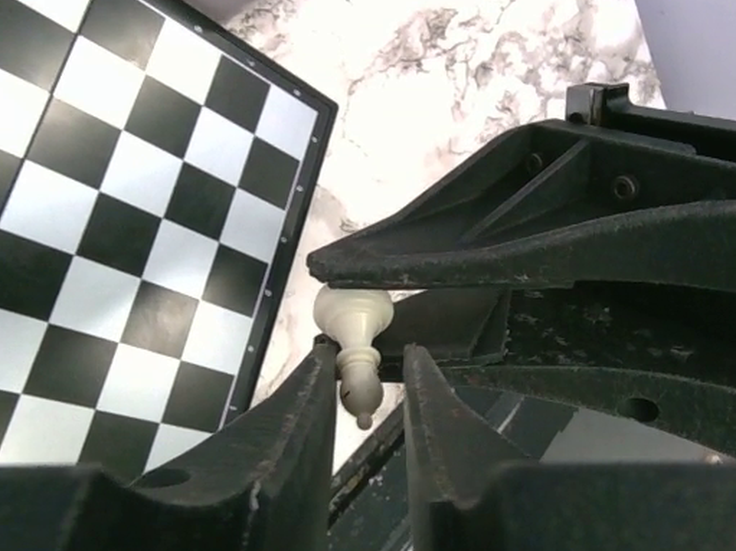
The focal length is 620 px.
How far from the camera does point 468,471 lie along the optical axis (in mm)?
75

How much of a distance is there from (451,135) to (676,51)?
1.307ft

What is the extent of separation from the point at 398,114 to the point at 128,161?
0.199m

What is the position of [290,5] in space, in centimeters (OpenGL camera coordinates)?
(-4.7, 16.4, -38.1)

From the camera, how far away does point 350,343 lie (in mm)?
150

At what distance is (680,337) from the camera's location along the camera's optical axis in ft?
0.505

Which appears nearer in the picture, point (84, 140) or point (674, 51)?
point (84, 140)

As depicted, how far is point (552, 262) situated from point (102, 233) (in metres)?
0.227

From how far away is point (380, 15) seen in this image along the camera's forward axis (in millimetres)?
428

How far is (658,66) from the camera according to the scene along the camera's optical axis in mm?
719

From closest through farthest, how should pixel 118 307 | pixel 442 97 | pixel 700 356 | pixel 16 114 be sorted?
pixel 700 356, pixel 16 114, pixel 118 307, pixel 442 97

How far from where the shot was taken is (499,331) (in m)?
0.163

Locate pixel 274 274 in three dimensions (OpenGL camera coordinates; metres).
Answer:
(-0.052, 0.001, -0.351)

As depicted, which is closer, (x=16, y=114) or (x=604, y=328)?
(x=604, y=328)

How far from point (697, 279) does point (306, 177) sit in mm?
266

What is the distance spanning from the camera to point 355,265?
14.5cm

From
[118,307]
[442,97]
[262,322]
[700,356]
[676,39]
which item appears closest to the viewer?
[700,356]

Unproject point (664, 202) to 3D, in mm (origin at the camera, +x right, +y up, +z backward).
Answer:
(72, 18, -147)

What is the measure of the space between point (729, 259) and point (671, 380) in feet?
0.108

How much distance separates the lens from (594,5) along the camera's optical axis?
60.9 centimetres

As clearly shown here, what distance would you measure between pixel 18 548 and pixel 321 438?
0.209 feet

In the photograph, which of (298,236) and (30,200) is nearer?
(30,200)

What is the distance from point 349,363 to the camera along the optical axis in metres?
0.143
